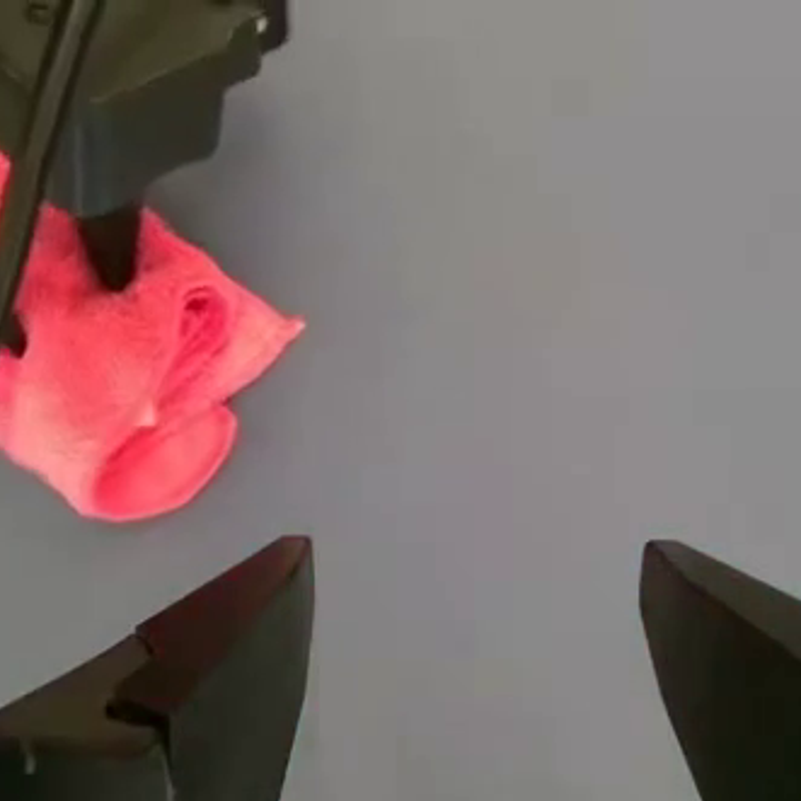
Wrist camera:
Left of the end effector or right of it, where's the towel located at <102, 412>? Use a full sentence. The side of the gripper that the towel located at <102, 412> is on is the left.
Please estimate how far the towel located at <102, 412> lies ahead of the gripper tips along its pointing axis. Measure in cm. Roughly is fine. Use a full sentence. Depth-wise, along the approach, the towel located at <102, 412> lies in front of the fingers by 14 centimetres.
